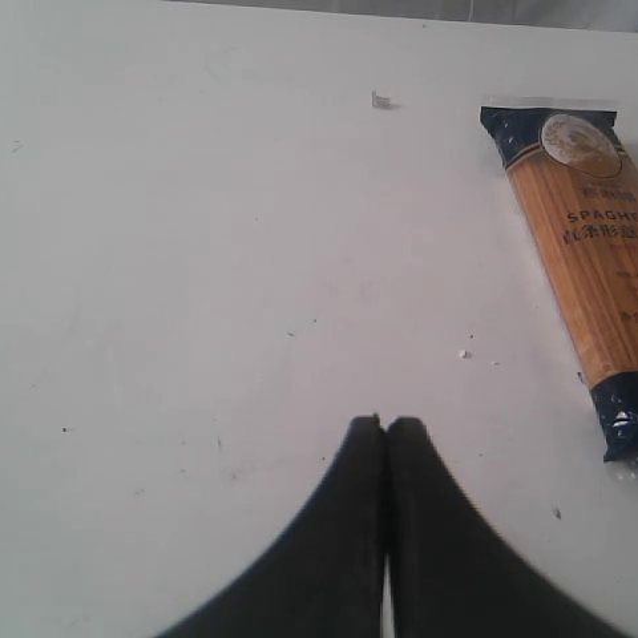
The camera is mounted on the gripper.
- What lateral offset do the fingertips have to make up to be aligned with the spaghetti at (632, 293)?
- right: 13.4 cm
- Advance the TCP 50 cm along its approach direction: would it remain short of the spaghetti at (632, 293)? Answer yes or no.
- no
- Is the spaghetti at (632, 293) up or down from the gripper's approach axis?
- down
